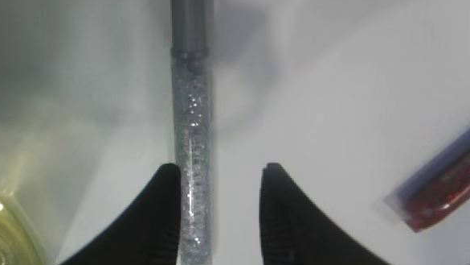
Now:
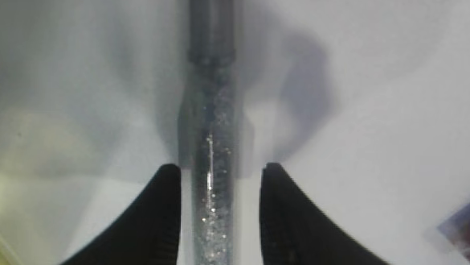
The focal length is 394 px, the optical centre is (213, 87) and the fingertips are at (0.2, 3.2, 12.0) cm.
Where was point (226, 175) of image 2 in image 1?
[204, 149]
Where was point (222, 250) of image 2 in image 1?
[201, 213]
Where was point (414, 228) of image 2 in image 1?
[364, 199]
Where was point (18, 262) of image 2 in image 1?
[33, 229]
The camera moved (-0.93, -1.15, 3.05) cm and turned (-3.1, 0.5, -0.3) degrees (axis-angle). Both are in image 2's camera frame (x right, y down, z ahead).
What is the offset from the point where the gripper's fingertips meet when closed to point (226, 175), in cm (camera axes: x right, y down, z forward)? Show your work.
Match in image 1: (204, 149)
Lens distortion: small
Without the rotation = (204, 149) rotated by (3.1, -0.5, 0.3) degrees = (200, 127)
Shift in y = 127 - 175 = -48 px
Pixels from centre = 127 - 87 = 40 px
Depth = (focal length · move down - pixels from centre · move ahead) / shift = (394 · (-1.15) - 40 · 3.05) / (-48) = (-453.1 - 122) / (-48) = -575.1 / (-48) = 12.0 cm
Right of the camera = (x - centre x) · depth / focal length = (226 - 213) · 12.0 / 394 = 0.4 cm
Down from the camera = (y - centre y) · depth / focal length = (175 - 87) · 12.0 / 394 = 2.7 cm
Offset = (right, down, depth) - fingertips = (0.4, 2.7, 12.0) - (0.2, 3.2, 12.0) = (0.2, -0.5, 0.0) cm
Is that point where the fingertips would close? yes
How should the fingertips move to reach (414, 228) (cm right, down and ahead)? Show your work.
Match in image 1: (364, 199)
Lens distortion: small
Without the rotation = (364, 199) rotated by (3.1, -0.5, 0.3) degrees = (358, 177)
Shift in x = 358 - 414 = -56 px
Pixels from centre = 358 - 213 = 145 px
Depth = (focal length · move right - pixels from centre · move ahead) / shift = (394 · (-0.93) - 145 · 3.05) / (-56) = (-366.42 - 442.25) / (-56) = -808.67 / (-56) = 14.4 cm
Right of the camera ≈ 7.2 cm
Down from the camera ≈ 5.1 cm
Offset = (right, down, depth) - fingertips = (7.2, 5.1, 14.4) - (0.2, 3.2, 12.0) = (7.0, 1.9, 2.4) cm
Is that point where the fingertips would close? no
